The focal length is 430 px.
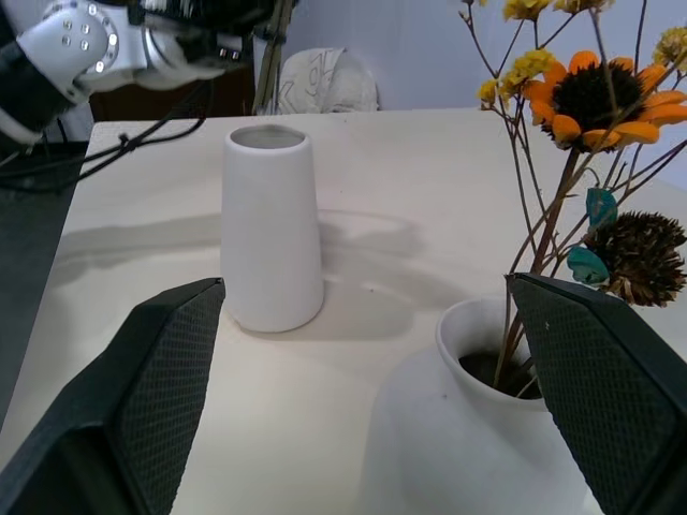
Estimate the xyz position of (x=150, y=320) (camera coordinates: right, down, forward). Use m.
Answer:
(-0.032, 0.011, 0.071)

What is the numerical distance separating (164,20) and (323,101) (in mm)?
1167

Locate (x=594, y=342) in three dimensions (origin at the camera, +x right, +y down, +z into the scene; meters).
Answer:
(0.043, 0.015, 0.071)

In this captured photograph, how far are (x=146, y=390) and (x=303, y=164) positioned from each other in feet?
0.697

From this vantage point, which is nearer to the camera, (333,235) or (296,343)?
(296,343)

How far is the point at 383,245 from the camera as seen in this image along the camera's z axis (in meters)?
0.427

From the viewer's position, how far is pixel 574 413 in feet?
0.253

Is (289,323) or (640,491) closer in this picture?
(640,491)

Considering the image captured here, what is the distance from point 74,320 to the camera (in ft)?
1.052

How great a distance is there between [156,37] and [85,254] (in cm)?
20.7

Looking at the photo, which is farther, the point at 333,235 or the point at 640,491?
the point at 333,235

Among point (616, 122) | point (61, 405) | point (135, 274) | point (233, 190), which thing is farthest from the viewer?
point (135, 274)

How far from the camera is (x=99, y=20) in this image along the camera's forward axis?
0.298 meters

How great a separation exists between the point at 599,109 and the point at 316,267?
208mm

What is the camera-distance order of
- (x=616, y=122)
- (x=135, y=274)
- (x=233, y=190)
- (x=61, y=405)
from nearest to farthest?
(x=61, y=405) → (x=616, y=122) → (x=233, y=190) → (x=135, y=274)

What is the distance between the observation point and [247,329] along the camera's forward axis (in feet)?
1.038

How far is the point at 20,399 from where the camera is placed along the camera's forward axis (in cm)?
26.1

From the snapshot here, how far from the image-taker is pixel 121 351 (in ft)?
0.212

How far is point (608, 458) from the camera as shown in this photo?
68 mm

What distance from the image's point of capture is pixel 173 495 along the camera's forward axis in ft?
0.232

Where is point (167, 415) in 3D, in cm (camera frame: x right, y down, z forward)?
(-2.8, 2.6, 6.8)

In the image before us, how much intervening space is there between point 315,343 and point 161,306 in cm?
24.2

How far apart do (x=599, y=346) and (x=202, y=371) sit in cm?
7.4
